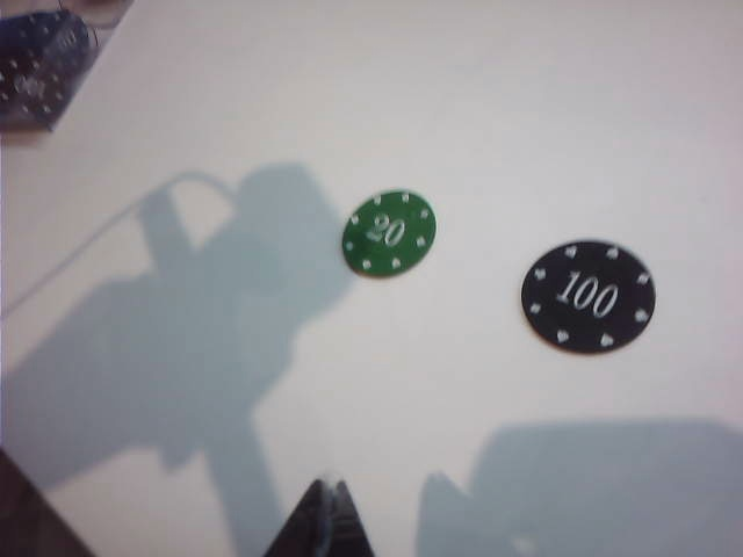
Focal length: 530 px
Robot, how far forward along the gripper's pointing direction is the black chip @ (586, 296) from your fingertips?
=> 8 cm in the pointing direction.
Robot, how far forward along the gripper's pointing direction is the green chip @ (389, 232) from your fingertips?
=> 12 cm in the pointing direction.
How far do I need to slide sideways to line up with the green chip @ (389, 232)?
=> Something like 1 cm right.
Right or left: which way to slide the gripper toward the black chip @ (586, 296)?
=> Right.
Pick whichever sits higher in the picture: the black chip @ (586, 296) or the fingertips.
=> The black chip @ (586, 296) is higher in the picture.
